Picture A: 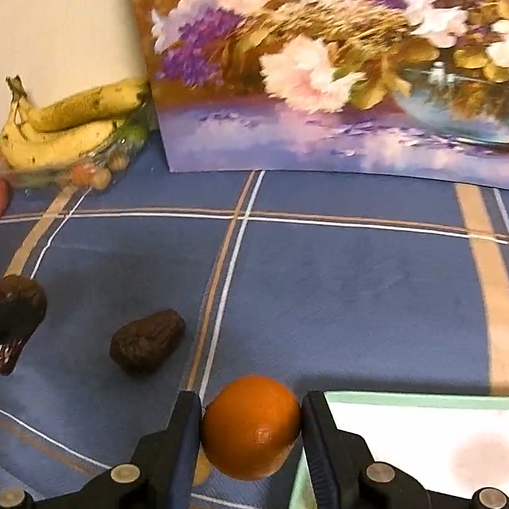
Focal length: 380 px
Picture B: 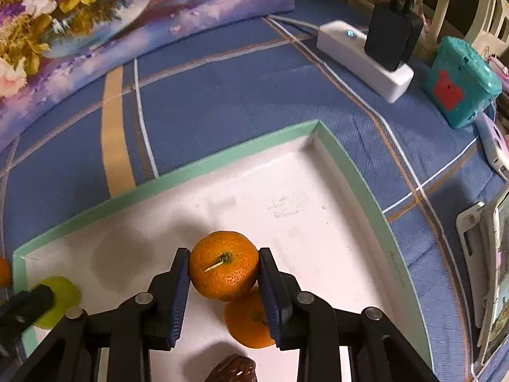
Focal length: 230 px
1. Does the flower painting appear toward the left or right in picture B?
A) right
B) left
B)
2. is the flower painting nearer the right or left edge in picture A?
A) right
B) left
A)
